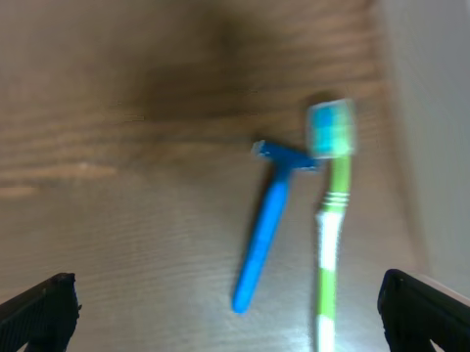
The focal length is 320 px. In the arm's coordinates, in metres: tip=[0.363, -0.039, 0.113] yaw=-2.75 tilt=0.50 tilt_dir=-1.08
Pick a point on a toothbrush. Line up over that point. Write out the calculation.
Toothbrush: pixel (331, 115)
Where the gripper would land: (229, 234)
Error right in the picture ≈ 0.064 m
Error up in the picture ≈ 0.079 m
Picture right, in the arm's axes = (cos(yaw), sin(yaw)) = (cos(-2.75), sin(-2.75)) = (-0.924, -0.382)
Picture up, in the arm's axes = (-sin(yaw), cos(yaw)) = (0.382, -0.924)
Move = error right × picture right + error up × picture up = 0.064 × (-0.924, -0.382) + 0.079 × (0.382, -0.924) = (-0.029, -0.097) m
New position = tip + move = (0.363, -0.039) + (-0.029, -0.097) = (0.334, -0.136) m
Distance to move = √((-0.029)² + (-0.097)²) = 0.101 m
Already lined up (within 0.02 m)? 0.101 ≥ 0.02, so no
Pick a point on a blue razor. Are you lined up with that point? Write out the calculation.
Blue razor: pixel (290, 160)
Where the gripper would land: (229, 234)
Error right in the picture ≈ 0.039 m
Error up in the picture ≈ 0.051 m
Picture right, in the arm's axes = (cos(yaw), sin(yaw)) = (cos(-2.75), sin(-2.75)) = (-0.924, -0.382)
Picture up, in the arm's axes = (-sin(yaw), cos(yaw)) = (0.382, -0.924)
Move = error right × picture right + error up × picture up = 0.039 × (-0.924, -0.382) + 0.051 × (0.382, -0.924) = (-0.017, -0.062) m
New position = tip + move = (0.363, -0.039) + (-0.017, -0.062) = (0.346, -0.101) m
Distance to move = √((-0.017)² + (-0.062)²) = 0.064 m
Lined up (within 0.02 m)? 0.064 ≥ 0.02, so no
